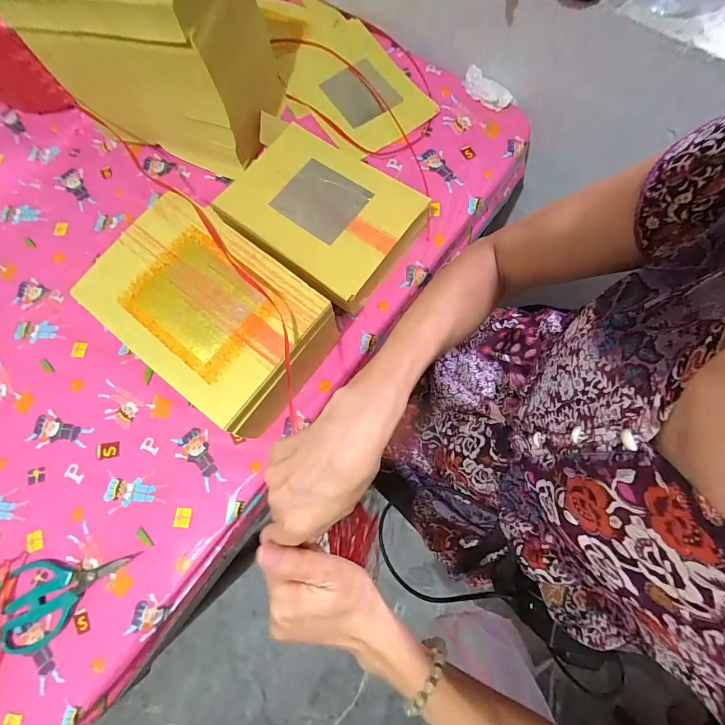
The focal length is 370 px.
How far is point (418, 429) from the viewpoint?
0.597m

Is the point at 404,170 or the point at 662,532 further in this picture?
the point at 404,170

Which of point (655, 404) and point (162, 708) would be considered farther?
point (162, 708)

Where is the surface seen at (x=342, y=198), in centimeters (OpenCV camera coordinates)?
(-2.6, -21.2, 48.1)

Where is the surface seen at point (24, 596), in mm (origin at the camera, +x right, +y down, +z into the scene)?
(-365, 253, 402)

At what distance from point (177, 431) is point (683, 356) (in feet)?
1.567

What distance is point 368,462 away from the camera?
0.844 ft

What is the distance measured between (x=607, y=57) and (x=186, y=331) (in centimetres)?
61.9

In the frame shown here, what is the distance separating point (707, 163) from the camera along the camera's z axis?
209 millimetres

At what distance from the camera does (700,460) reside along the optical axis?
0.571 feet

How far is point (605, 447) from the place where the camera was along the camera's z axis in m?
0.240

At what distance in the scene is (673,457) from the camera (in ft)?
0.627

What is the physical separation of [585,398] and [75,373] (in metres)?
0.566

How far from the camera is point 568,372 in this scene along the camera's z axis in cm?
28.4

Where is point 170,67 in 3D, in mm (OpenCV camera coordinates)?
(-216, -331, 418)

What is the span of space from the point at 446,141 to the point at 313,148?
19.2cm

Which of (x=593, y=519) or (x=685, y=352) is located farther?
(x=593, y=519)

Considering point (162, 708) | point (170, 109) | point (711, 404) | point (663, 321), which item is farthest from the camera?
point (162, 708)

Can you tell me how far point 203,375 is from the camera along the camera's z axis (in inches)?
14.27

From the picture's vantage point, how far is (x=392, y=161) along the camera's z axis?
532mm

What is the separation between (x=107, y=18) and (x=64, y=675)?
694 mm

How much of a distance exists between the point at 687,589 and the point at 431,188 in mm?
492

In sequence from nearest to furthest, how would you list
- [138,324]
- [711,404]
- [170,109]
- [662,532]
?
[711,404] → [662,532] → [138,324] → [170,109]
